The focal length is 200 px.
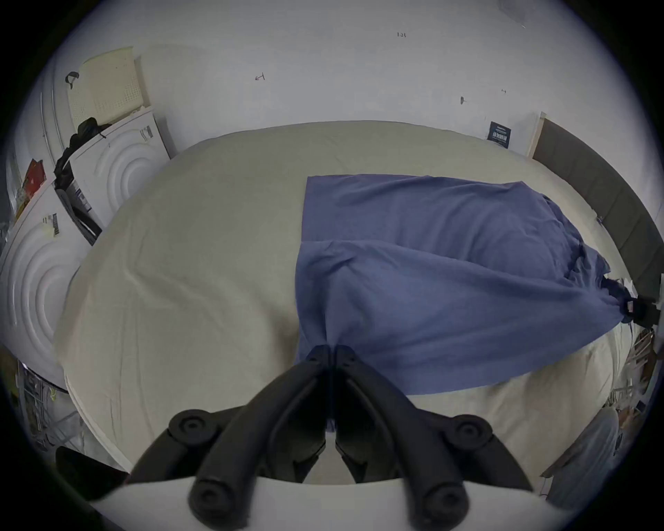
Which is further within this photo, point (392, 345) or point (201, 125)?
point (201, 125)

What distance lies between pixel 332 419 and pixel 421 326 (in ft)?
0.388

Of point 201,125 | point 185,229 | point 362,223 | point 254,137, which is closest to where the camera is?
point 362,223

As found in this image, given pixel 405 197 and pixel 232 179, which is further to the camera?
pixel 232 179

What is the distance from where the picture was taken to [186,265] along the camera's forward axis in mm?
227

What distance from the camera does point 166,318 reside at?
0.179 metres

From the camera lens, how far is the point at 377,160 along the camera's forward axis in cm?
38.5

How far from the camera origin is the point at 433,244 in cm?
21.4

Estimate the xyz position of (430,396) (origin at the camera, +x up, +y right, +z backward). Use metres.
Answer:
(-0.115, 0.086, -0.134)

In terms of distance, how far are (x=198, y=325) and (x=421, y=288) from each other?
0.785ft

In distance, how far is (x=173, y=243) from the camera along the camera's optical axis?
0.842 feet

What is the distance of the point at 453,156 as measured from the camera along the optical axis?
0.434 metres

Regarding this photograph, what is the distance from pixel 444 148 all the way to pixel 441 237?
0.474m

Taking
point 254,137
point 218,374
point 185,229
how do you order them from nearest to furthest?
point 218,374, point 185,229, point 254,137

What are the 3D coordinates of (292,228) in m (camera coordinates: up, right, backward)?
(0.050, -0.053, -0.252)

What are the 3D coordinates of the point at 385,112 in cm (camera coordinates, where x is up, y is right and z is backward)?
(74.0, 25.3, -72.8)

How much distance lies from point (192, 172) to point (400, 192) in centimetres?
59.6

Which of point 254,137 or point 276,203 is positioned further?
point 254,137

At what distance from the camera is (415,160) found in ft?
1.287

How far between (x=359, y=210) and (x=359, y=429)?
243 mm

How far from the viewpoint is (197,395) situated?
13.1 cm

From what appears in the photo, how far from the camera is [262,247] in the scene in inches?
9.29

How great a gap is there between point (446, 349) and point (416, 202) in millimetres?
203
